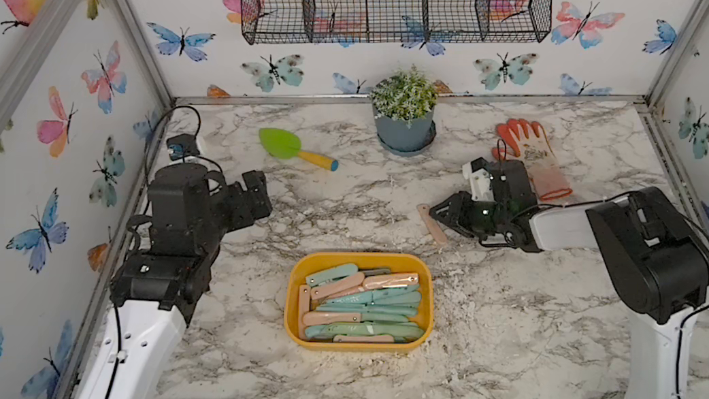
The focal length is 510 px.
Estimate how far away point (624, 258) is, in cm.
55.4
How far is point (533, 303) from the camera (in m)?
0.917
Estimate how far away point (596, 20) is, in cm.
111.7
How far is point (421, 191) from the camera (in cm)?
106.9
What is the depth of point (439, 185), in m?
1.084
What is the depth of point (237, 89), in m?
1.263
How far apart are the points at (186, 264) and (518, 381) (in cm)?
57.9
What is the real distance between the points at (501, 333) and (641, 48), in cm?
72.9
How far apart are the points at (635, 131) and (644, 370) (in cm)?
68.9
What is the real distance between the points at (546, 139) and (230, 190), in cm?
72.6
